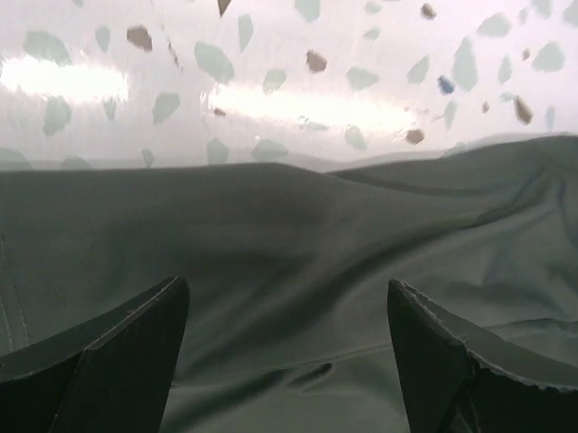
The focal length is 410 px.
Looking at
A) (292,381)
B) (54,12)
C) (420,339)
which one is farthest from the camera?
(292,381)

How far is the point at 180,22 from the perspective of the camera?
179 millimetres

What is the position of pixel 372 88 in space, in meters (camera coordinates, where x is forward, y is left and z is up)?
(0.205, -0.042, 0.065)

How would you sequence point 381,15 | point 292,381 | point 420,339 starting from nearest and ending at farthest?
point 420,339, point 381,15, point 292,381

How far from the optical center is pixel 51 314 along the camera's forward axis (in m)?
0.19

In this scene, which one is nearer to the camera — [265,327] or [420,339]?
[420,339]

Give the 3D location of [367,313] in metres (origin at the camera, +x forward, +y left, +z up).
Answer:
(0.219, -0.042, -0.053)

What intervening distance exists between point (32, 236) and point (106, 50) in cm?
8.5

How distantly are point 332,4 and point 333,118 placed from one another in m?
0.05

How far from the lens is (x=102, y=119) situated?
0.587 feet

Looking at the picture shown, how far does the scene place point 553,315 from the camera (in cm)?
25.6

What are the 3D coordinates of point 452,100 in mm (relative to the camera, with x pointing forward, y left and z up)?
(217, -89, 63)

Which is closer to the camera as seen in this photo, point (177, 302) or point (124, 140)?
point (177, 302)

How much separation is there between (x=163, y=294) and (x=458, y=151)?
0.17m

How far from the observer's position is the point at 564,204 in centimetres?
24.3

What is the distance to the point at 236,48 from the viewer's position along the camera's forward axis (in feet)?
0.61

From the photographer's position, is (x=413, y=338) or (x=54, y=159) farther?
(x=54, y=159)

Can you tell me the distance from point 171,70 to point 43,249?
0.314 ft

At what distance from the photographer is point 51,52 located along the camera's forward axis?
17.0 cm

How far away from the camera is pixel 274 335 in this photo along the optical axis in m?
0.21

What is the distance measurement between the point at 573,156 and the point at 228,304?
223mm

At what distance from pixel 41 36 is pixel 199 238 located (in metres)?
0.10

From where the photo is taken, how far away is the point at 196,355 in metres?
0.20
